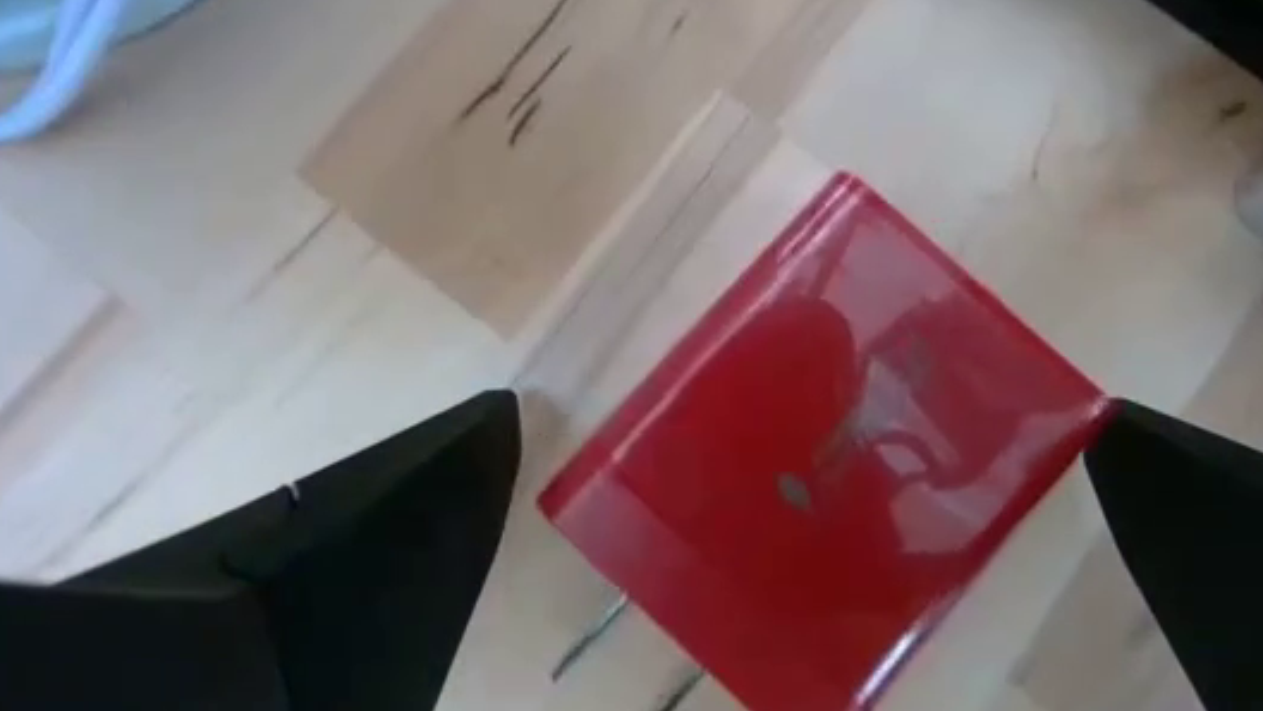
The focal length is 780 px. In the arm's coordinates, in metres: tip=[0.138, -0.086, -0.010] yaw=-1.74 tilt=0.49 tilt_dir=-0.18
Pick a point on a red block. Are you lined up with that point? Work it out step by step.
Red block: pixel (824, 446)
Spot straight below the gripper: (809, 425)
Gap right in the picture ≈ 0.000 m
Gap up in the picture ≈ -0.002 m
Picture right, in the arm's axes = (cos(yaw), sin(yaw)) = (cos(-1.74), sin(-1.74)) = (-0.168, -0.986)
Picture up, in the arm's axes = (-sin(yaw), cos(yaw)) = (0.986, -0.168)
Move = gap right × picture right + gap up × picture up = 0.000 × (-0.168, -0.986) + (-0.002) × (0.986, -0.168) = (-0.002, 0.000) m
Goal = tip + move = (0.138, -0.086) + (-0.002, 0.000) = (0.136, -0.086) m
Length of the move = √((-0.002)² + 0.000²) = 0.002 m
Lined up (within 0.02 m)? 0.002 < 0.02, so yes
